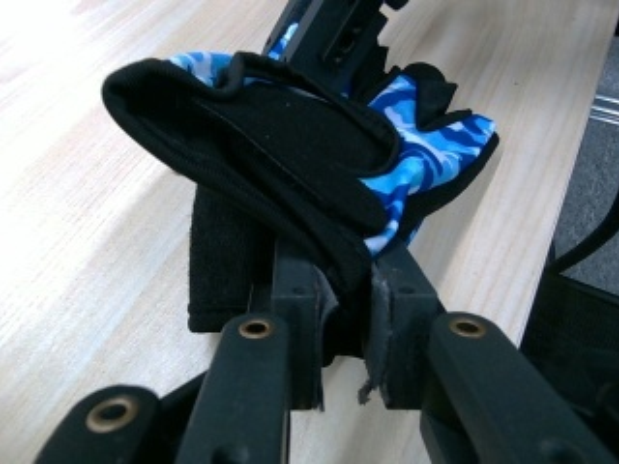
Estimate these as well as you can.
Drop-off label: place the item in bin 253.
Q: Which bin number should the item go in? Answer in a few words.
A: Bin 253
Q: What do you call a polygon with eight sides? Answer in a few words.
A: An octagon
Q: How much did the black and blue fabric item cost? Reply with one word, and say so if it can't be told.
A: Unknown
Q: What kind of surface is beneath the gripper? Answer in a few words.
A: A light wood-grain tabletop
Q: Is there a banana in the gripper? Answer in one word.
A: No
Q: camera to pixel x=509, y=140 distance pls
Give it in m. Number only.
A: 0.162
